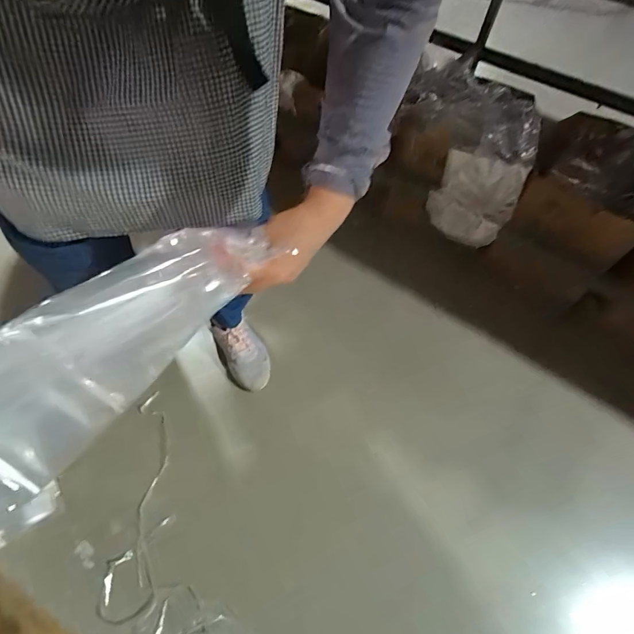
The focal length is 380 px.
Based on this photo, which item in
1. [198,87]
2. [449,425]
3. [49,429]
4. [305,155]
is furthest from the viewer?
[305,155]

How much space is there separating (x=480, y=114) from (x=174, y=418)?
3.826ft

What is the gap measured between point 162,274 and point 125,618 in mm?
637

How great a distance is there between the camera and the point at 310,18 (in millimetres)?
1142

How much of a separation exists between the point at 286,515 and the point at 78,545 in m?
0.396

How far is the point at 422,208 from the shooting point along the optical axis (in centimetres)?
108.0

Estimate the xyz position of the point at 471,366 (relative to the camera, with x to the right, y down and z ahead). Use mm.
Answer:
(430, 138, 1054)

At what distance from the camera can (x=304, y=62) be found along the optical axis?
3.853 feet

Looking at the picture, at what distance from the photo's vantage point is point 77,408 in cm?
40.3

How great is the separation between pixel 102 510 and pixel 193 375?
0.324 m

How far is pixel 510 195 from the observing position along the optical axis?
999 mm

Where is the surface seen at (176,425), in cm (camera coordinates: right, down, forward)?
(-31.9, 24.5, 86.0)

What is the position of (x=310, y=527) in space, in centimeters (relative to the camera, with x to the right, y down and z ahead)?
(-1.4, 45.4, 81.9)

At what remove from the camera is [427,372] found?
3.862ft

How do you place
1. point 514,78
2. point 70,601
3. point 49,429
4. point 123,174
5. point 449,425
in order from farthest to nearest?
point 514,78 > point 449,425 > point 70,601 > point 123,174 > point 49,429

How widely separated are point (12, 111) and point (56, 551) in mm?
732

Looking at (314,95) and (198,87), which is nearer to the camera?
(198,87)

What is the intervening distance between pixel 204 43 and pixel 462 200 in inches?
31.61

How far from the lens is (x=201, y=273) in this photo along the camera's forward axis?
1.406ft

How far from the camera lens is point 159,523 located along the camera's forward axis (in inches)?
29.36

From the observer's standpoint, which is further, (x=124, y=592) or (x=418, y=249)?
(x=418, y=249)

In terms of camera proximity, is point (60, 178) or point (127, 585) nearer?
point (60, 178)

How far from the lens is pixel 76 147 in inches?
19.93
